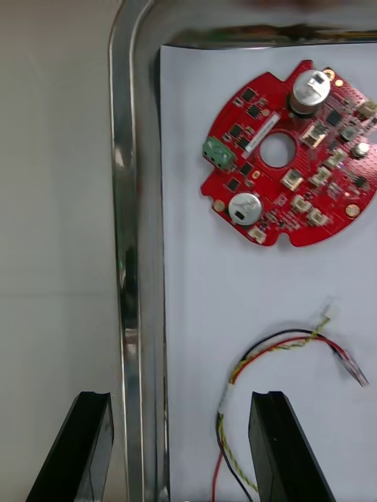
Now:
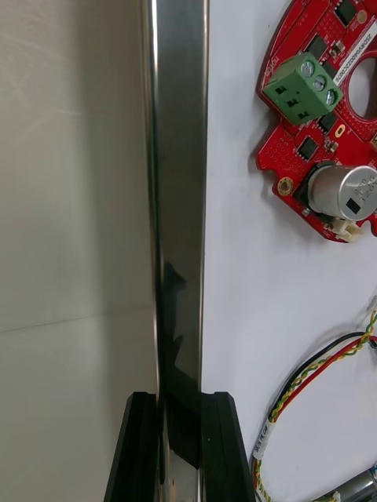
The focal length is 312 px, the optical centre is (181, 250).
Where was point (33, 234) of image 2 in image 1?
[360, 233]
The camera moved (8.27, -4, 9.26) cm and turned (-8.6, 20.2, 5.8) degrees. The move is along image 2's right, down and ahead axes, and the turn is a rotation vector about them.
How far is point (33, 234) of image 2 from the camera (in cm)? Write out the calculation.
In image 1: (360, 233)
Lens distortion: small
With the camera's turn undone = (360, 233) rotated by (8.6, -20.2, -5.8) degrees = (232, 179)
Disparity in x = 232 − 33 = 199 px
Pixels from centre = 232 − 181 = 51 px
Depth = (focal length × move right − pixels from centre × move ahead) ÷ disparity = (312 × 8.27 − 51 × 9.26) ÷ 199 = (2580.24 − 472.26) ÷ 199 = 2107.98 ÷ 199 = 10.6 cm
